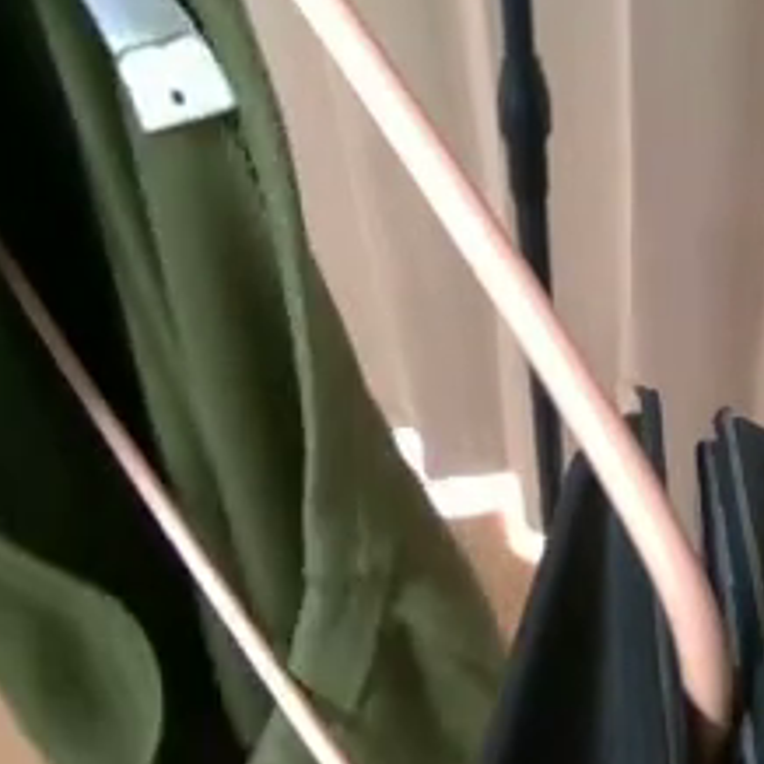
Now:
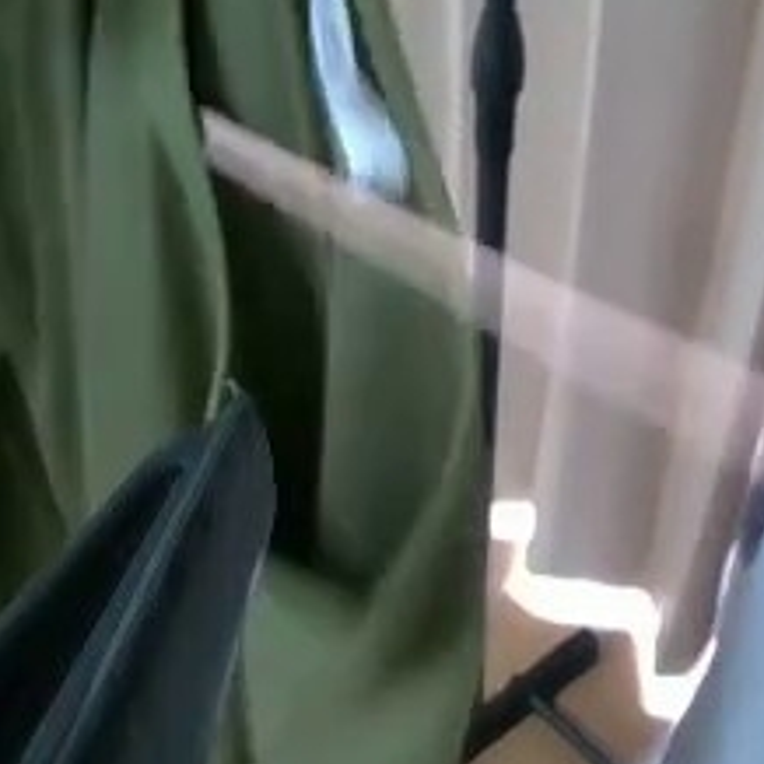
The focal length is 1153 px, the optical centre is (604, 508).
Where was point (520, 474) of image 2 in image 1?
hidden
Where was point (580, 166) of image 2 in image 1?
[623, 195]
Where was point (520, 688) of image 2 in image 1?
hidden
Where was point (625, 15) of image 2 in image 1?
[652, 45]
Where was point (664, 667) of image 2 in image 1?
out of view
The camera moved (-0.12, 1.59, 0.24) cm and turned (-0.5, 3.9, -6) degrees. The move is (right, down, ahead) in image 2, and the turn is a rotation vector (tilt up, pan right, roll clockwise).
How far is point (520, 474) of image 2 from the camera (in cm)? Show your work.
Match in image 1: hidden, so can't triangulate
Depth by eye ≈ 134.8 cm
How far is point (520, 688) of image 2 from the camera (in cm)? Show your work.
Match in image 1: hidden, so can't triangulate
Depth by eye ≈ 131.4 cm
